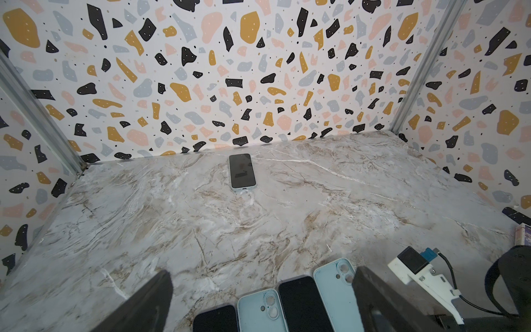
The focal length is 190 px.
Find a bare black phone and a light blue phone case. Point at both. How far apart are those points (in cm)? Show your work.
Bare black phone: at (305, 311), depth ≈ 31.7 cm
Light blue phone case: at (257, 321), depth ≈ 30.8 cm
Gap in the image plane ≈ 8.1 cm
Depth gap = 31.7 − 30.8 = 0.9 cm
Total distance = √(gap in the image plane² + depth gap²) = √(8.1² + 0.9²) = 8.1 cm
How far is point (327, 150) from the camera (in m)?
0.667
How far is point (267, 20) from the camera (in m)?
0.500
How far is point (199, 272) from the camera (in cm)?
36.6
